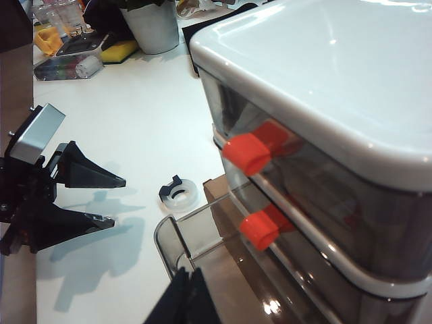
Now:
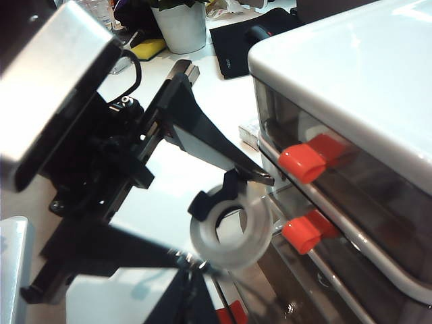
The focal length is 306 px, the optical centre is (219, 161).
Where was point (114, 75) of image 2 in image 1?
[86, 79]
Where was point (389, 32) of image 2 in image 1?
[333, 9]
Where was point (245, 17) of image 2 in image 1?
[217, 14]
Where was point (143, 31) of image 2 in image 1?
[114, 33]
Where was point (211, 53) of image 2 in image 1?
[184, 52]
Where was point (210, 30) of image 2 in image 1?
[183, 29]
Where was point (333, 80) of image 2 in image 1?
[270, 62]
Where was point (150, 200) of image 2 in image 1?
[124, 205]
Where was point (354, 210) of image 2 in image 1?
[304, 201]
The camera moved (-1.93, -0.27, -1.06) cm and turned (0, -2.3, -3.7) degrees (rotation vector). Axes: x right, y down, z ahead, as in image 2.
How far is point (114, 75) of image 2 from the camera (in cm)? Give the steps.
Match in image 1: (86, 79)
Lens distortion: small
With the camera's turn undone = (86, 79) rotated by (0, 2.3, 3.7) degrees = (106, 72)
Shift in x = 106 - 114 = -8 px, too small to triangulate
Depth by eye ≈ 88.4 cm
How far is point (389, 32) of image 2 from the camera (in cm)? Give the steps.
Match in image 1: (333, 9)
Lens distortion: small
With the camera's turn undone = (333, 9) rotated by (0, 2.3, 3.7) degrees = (357, 15)
Shift in x = 357 - 389 = -32 px
Pixels from centre = 357 - 219 = 138 px
Depth = (focal length * move right - pixels from centre * move ahead) / shift = (306 * (-1.93) - 138 * (-1.06)) / (-32) = (-590.58 - (-146.28)) / (-32) = -444.3 / (-32) = 13.9 cm
